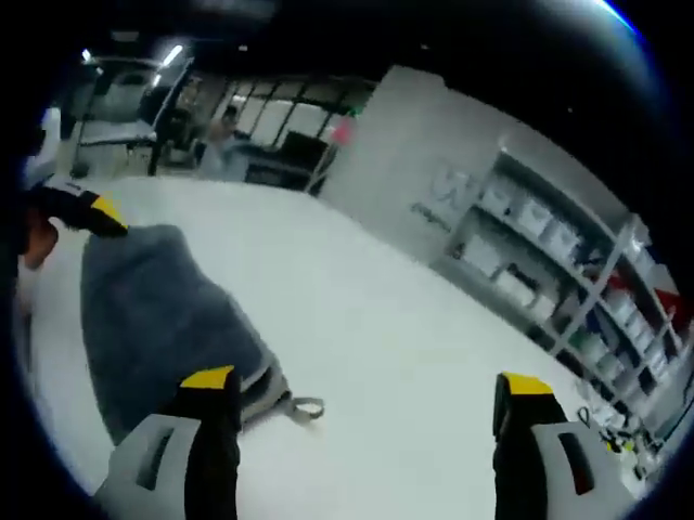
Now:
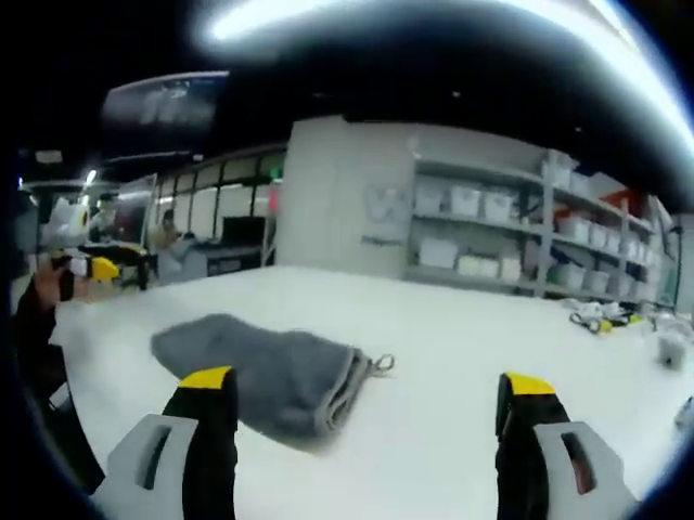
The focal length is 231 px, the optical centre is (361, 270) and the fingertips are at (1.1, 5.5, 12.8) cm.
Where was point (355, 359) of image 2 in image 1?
[267, 374]
